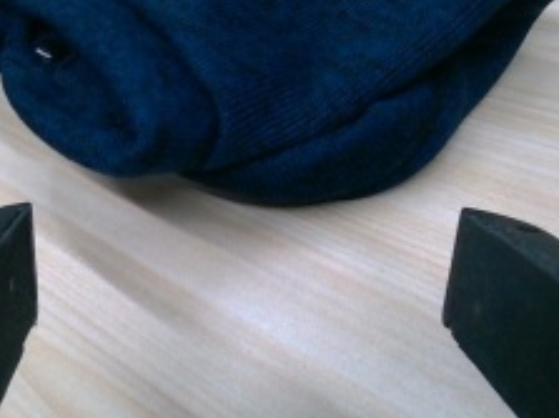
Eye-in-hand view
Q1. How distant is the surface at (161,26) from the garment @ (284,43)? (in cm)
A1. The distance is about 3.9 cm.

